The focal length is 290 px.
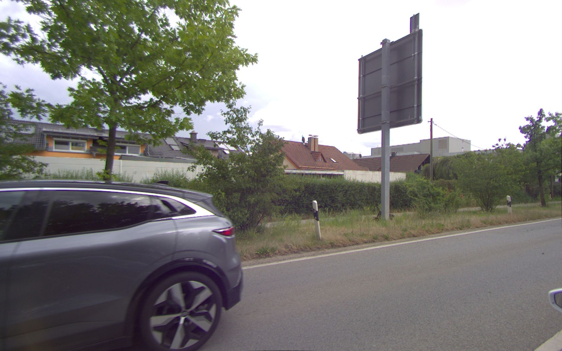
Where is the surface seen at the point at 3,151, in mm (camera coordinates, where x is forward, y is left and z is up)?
(5316, 5167, 467)

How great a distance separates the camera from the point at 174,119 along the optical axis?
7368mm

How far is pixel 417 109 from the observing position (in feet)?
37.6

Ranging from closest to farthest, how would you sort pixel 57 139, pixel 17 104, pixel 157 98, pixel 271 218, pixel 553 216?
1. pixel 271 218
2. pixel 17 104
3. pixel 157 98
4. pixel 553 216
5. pixel 57 139

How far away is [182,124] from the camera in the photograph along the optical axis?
7.44 meters

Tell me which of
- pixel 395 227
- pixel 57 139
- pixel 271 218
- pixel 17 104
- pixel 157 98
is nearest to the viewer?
pixel 271 218

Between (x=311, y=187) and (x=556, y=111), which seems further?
(x=556, y=111)

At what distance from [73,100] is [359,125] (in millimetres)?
11435

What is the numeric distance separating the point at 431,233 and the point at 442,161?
25626 millimetres

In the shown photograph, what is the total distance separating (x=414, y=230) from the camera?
862cm

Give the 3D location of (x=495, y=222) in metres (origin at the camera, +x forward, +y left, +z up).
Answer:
(11.06, -8.17, -1.65)

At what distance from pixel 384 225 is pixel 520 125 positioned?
1738 cm

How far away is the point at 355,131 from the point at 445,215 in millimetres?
5317

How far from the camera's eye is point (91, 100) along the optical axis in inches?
222

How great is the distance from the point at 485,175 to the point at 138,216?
55.2ft

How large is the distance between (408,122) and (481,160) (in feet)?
25.6

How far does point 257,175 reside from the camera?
8.41 metres

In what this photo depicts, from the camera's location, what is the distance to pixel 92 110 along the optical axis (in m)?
5.56

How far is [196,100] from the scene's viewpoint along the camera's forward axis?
20.7 feet

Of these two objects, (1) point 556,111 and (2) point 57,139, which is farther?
(1) point 556,111

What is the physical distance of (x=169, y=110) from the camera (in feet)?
23.6

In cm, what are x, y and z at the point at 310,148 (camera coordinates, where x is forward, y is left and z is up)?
(4401, -423, 427)

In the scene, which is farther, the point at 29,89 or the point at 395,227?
the point at 395,227
